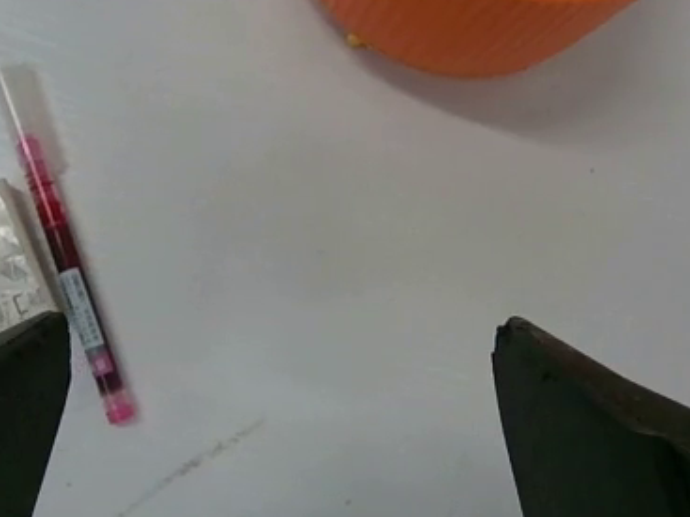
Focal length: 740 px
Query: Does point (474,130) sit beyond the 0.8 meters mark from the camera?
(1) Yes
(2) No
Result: 2
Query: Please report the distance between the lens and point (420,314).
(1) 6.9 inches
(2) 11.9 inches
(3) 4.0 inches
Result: 2
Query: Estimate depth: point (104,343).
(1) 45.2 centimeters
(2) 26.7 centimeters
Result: 2
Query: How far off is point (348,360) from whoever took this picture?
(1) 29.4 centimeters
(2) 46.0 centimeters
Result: 1
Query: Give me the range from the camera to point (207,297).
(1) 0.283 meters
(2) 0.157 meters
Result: 1
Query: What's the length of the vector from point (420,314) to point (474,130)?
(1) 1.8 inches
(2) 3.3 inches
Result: 2
